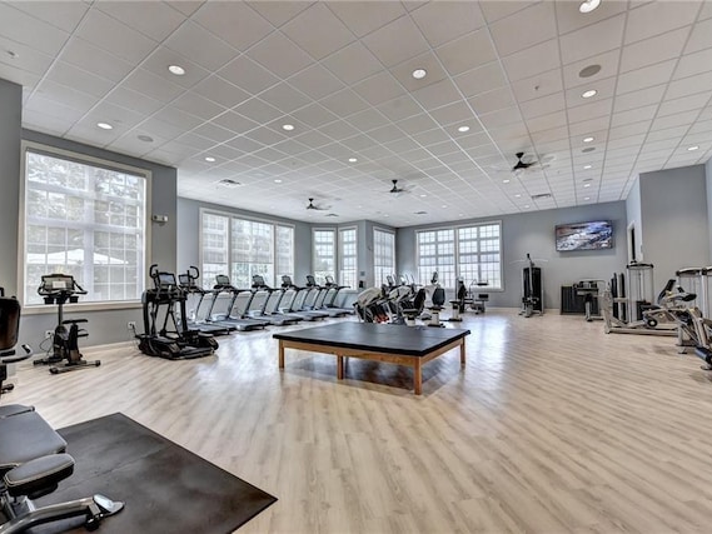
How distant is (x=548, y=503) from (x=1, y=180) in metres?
6.29

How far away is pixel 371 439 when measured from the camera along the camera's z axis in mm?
2552

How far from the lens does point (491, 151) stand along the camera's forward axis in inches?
241

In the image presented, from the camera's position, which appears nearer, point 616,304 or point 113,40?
point 113,40

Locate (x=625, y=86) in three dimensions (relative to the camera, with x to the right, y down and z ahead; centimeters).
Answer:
(329, -220, 401)

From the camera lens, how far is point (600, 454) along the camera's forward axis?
2225mm

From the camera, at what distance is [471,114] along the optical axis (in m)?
4.72

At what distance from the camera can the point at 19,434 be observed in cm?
176

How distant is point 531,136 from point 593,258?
7.55 m

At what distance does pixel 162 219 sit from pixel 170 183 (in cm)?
82

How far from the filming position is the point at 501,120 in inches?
193

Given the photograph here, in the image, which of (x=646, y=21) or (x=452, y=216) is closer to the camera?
(x=646, y=21)

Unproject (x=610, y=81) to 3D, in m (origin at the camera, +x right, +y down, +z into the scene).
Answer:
(3.02, -2.20, 3.91)

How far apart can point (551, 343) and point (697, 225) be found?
4.24 metres

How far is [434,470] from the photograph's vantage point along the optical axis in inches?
82.9

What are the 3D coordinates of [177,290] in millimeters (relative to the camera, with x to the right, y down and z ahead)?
(-3179, 425, 6159)

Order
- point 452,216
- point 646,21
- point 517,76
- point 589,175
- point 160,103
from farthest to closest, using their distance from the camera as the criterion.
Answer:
point 452,216, point 589,175, point 160,103, point 517,76, point 646,21

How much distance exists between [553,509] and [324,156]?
5998 mm

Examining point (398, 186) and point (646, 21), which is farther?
point (398, 186)

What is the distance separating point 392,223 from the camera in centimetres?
1397

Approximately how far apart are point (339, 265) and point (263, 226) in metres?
3.37

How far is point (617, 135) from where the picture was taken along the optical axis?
5.43 metres

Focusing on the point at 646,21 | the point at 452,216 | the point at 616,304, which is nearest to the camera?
the point at 646,21
